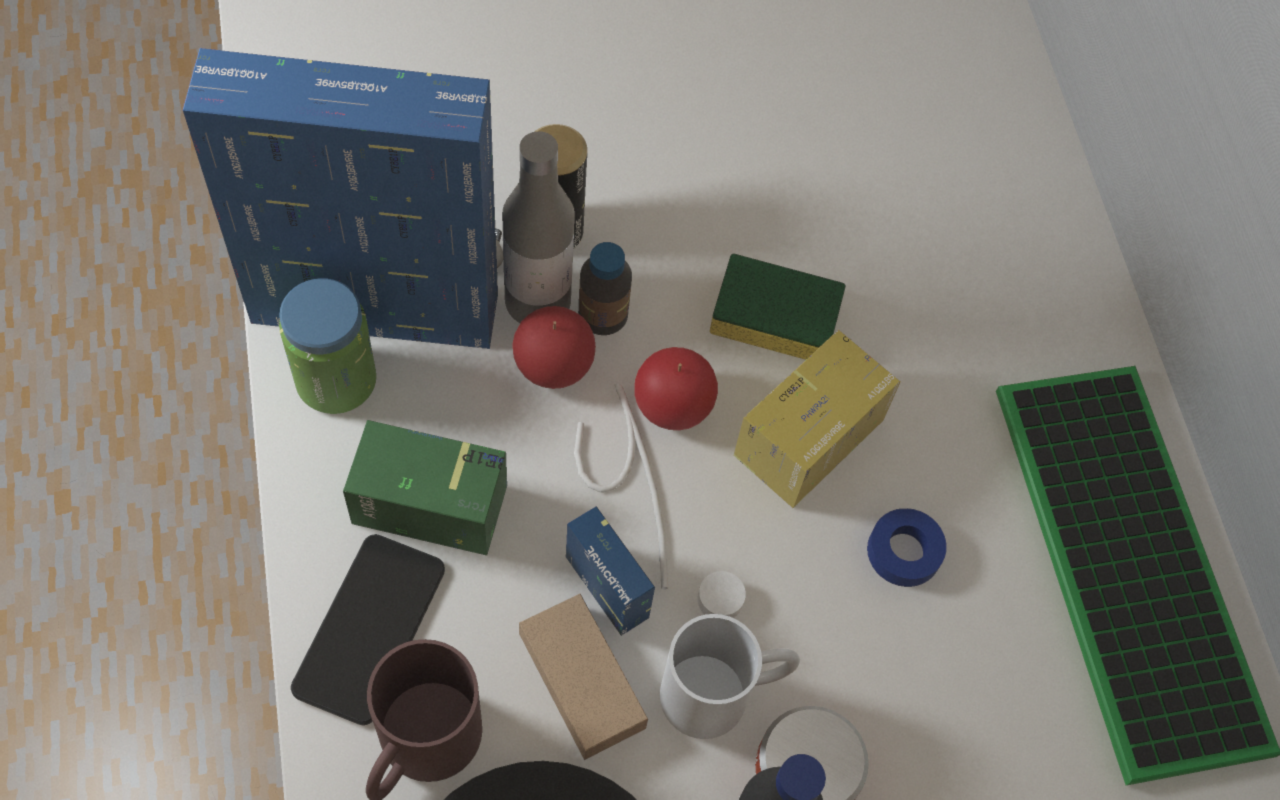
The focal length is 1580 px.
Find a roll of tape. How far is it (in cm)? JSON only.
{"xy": [913, 528], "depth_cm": 133.4}
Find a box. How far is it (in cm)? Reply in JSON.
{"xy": [582, 676], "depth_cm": 124.4}
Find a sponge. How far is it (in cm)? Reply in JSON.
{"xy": [776, 307], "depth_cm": 140.4}
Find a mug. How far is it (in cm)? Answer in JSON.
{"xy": [423, 711], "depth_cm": 124.9}
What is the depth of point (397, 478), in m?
1.27
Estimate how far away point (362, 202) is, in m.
1.22
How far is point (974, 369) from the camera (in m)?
1.43
